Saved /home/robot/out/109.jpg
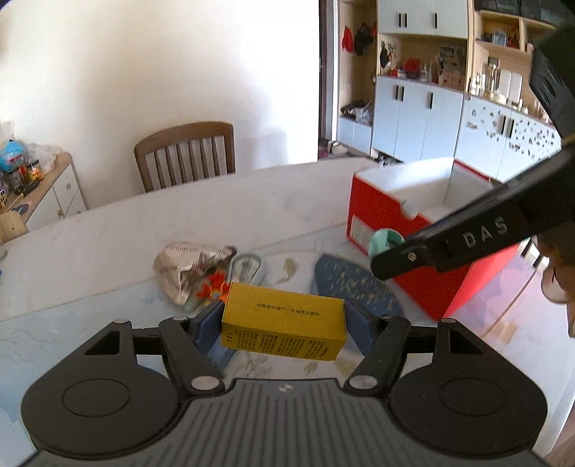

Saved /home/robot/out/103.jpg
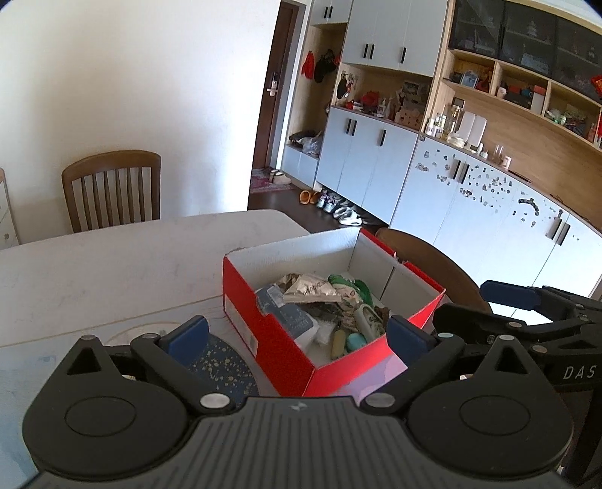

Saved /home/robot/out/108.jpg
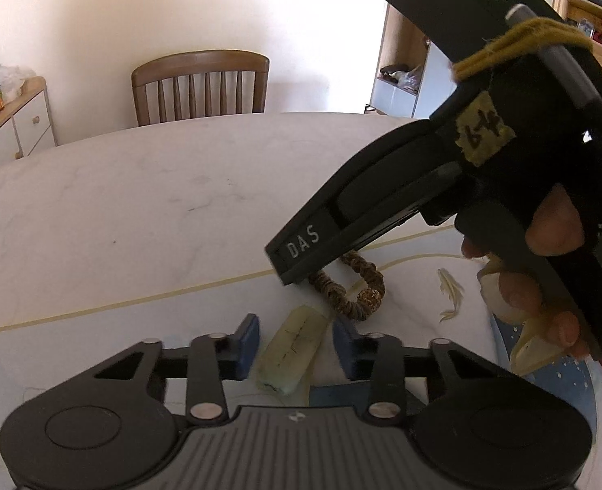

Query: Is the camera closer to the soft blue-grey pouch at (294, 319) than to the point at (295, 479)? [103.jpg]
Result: no
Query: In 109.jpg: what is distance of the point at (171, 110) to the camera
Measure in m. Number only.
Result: 1.024
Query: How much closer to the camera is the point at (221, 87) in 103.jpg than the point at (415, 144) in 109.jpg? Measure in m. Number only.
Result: 1.001
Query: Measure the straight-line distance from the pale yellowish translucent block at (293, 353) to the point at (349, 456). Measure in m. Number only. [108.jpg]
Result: 0.100
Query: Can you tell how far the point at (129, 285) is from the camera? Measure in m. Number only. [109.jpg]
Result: 0.335
